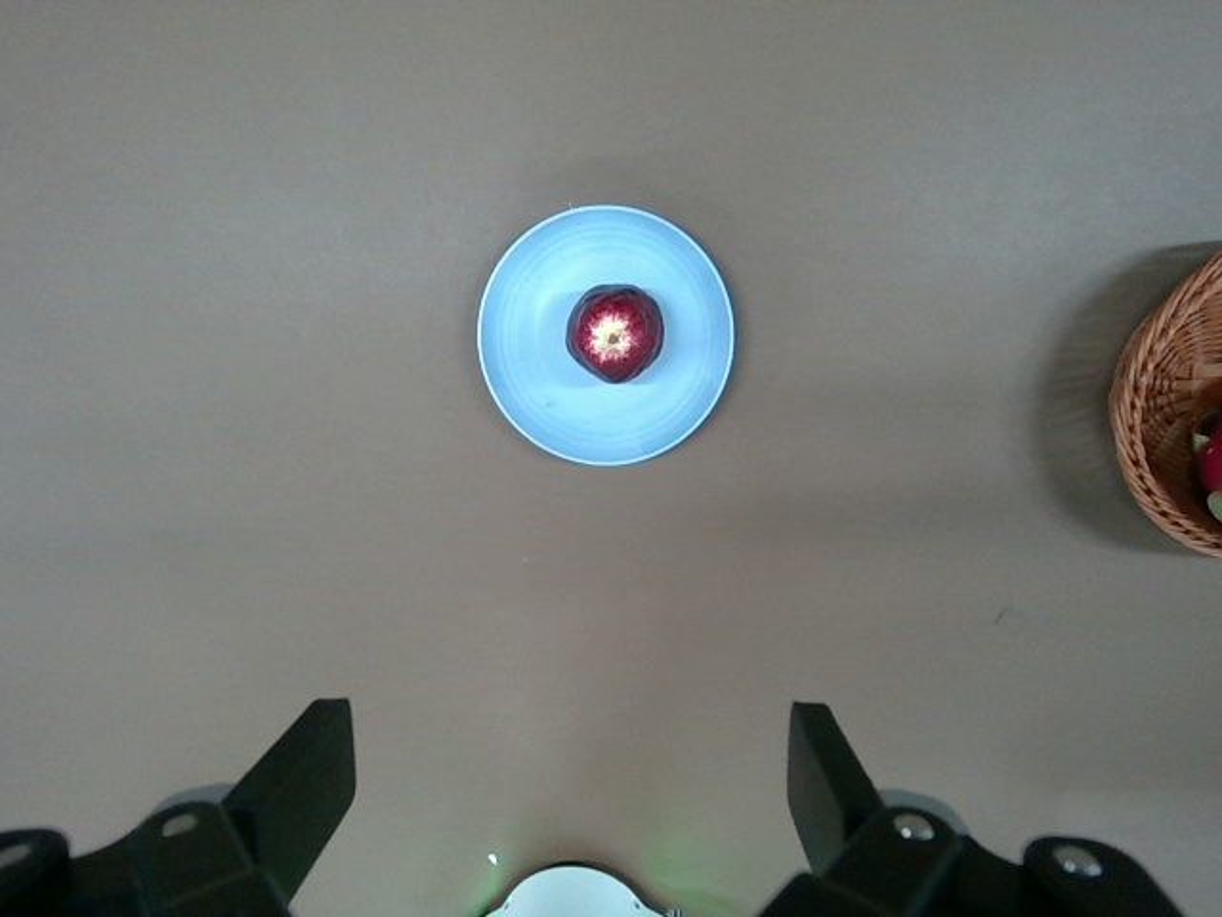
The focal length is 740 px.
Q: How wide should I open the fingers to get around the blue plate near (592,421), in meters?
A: 0.197 m
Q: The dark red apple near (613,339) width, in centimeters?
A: 6.7 cm
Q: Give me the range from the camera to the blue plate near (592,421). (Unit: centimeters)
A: 60.4 cm
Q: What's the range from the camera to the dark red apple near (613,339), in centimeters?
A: 51.2 cm
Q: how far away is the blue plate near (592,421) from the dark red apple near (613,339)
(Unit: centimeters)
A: 10.7 cm
